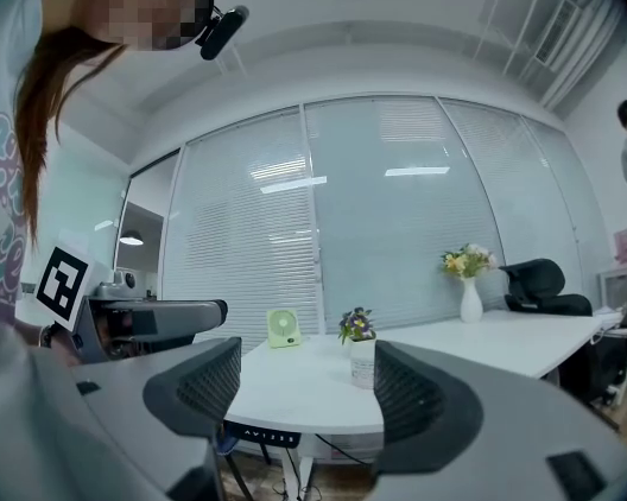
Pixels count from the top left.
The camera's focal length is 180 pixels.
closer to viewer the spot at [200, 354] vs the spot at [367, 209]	The spot at [200, 354]
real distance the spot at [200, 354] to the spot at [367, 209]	97.1 centimeters
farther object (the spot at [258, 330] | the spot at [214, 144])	The spot at [214, 144]
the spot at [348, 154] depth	102.2 centimeters
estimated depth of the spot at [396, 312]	81.0 centimeters
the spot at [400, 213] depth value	90.6 centimeters
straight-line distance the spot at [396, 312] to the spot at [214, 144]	175.1 centimeters
